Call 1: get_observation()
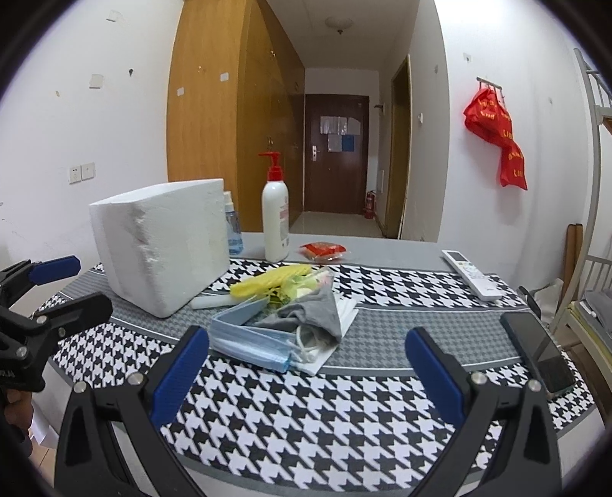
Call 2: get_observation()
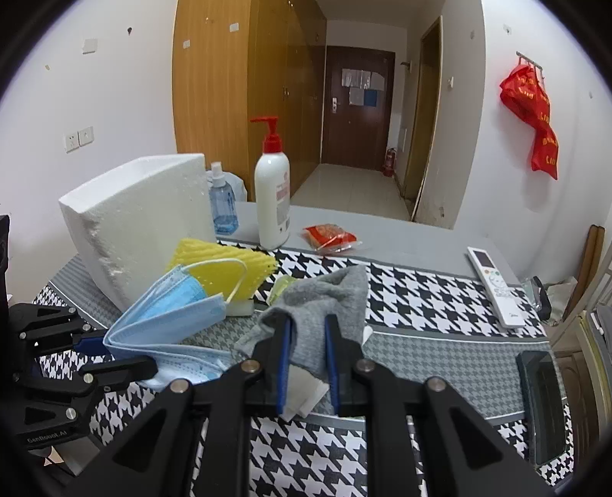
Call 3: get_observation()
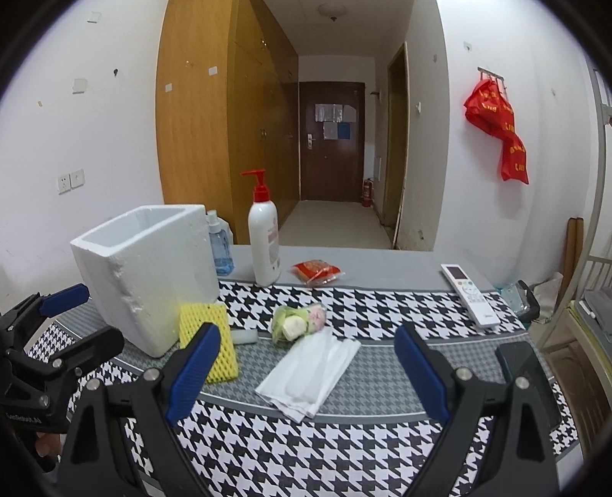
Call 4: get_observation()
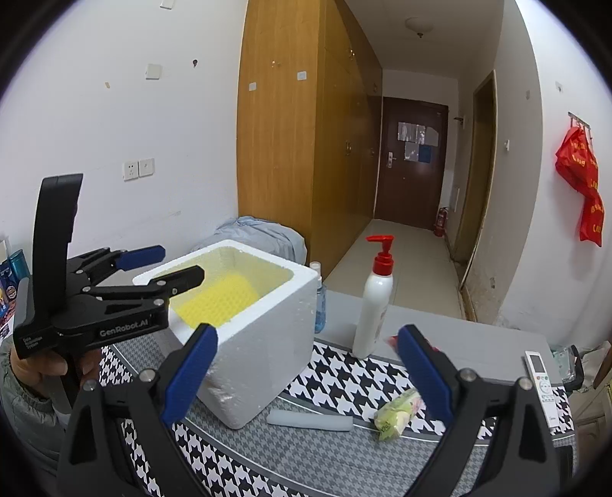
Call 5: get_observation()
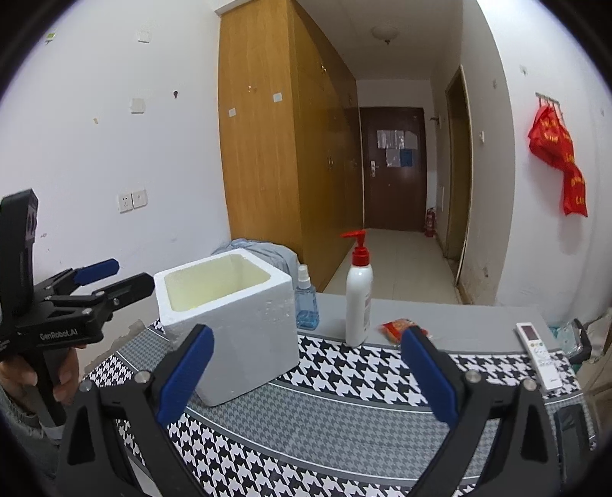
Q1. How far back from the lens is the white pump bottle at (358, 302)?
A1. About 35.2 cm.

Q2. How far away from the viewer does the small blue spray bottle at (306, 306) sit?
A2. About 43.1 cm.

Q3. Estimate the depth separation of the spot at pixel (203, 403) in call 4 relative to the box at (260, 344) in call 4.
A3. About 3.8 cm.

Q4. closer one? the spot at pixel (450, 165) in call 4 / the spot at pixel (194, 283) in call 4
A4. The spot at pixel (194, 283) in call 4.

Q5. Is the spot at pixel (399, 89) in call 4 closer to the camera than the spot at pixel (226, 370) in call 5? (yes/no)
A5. No.

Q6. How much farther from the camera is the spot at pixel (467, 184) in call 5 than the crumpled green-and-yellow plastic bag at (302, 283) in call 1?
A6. 180.3 cm.

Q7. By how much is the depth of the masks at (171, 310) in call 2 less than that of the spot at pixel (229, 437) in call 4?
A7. 7.5 cm.

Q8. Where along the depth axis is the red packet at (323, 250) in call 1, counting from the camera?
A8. About 43.1 cm.

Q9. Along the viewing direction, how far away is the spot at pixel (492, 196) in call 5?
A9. About 115.1 cm.

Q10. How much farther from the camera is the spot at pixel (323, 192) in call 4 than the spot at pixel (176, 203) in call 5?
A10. 32.6 cm.

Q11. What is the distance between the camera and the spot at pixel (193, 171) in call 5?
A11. About 132.3 cm.

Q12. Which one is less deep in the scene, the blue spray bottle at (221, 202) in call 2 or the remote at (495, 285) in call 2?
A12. The remote.

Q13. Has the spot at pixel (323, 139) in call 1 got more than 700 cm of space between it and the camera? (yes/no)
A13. No.

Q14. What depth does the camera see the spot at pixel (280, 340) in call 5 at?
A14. About 31.1 cm.

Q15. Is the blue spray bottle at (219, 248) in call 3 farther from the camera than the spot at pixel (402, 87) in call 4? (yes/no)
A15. No.

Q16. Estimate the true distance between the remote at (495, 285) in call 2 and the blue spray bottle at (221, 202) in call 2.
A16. About 47.1 cm.

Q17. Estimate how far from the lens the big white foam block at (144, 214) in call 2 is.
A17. About 20.3 cm.

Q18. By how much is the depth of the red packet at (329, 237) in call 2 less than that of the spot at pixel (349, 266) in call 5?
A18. 216.6 cm.

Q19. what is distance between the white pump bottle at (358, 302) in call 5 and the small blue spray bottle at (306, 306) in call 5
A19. About 11.5 cm.

